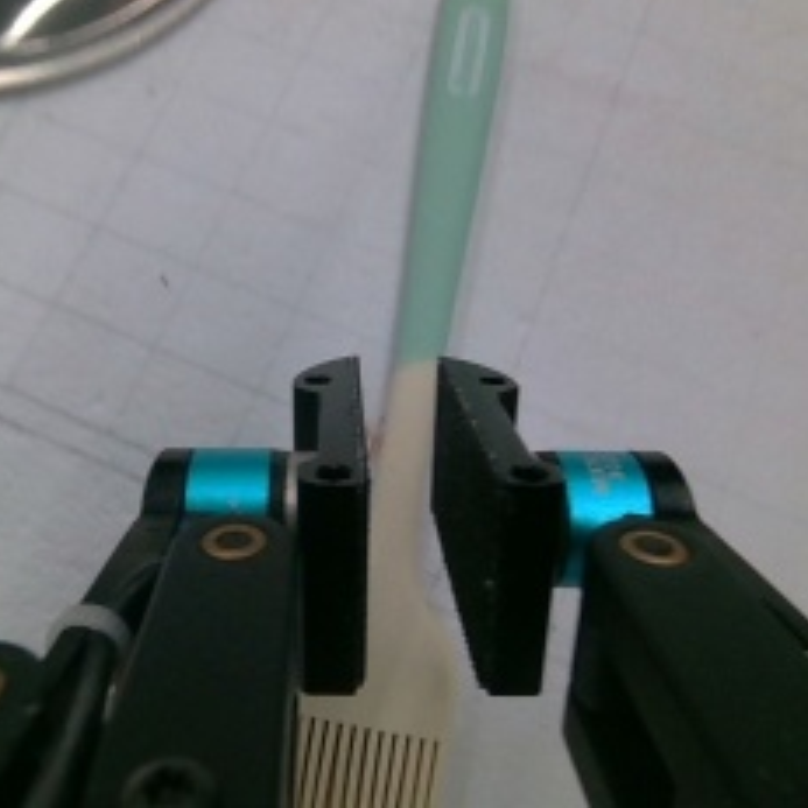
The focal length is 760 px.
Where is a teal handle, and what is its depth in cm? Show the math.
Location: (445, 225)
Endpoints: (418, 161), (480, 170)
Size in the image = √((480 - 418)² + (170 - 161)²) = 63 px
Actual size ≈ 1.4 cm
Distance = focal length · actual size / size in the image = 760 · 1.4 / 63 = 16.9 cm
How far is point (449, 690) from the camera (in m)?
0.136
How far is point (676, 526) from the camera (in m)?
0.071
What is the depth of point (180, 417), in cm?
15.5
